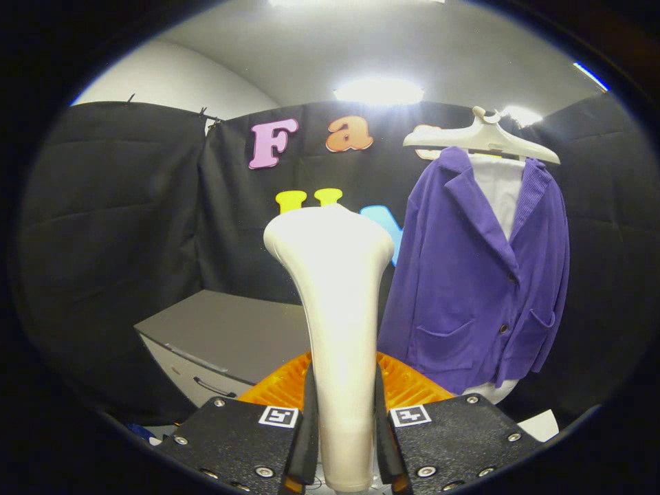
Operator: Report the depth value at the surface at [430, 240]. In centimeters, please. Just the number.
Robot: 38.1
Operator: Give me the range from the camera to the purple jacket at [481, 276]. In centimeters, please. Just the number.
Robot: 34.7
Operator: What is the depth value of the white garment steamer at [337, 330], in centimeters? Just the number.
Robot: 11.4
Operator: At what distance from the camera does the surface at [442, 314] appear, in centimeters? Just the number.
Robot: 38.1
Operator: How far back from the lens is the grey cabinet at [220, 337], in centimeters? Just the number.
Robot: 40.5
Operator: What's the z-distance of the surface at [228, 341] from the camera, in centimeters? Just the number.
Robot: 39.3
